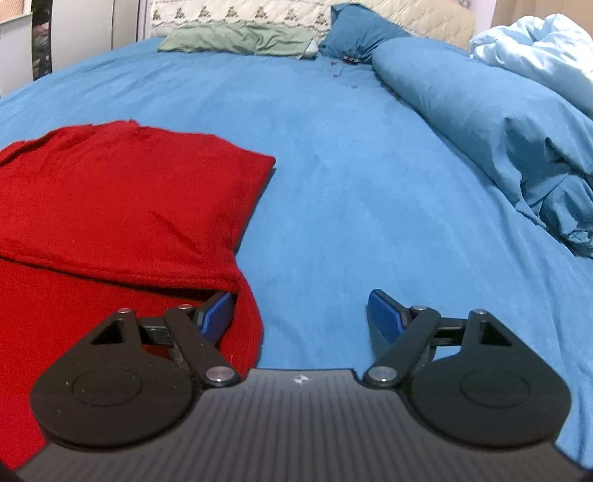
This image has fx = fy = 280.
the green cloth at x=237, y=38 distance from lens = 84.3 cm
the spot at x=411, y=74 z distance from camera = 50.1 cm
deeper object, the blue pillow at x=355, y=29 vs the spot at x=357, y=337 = the blue pillow at x=355, y=29
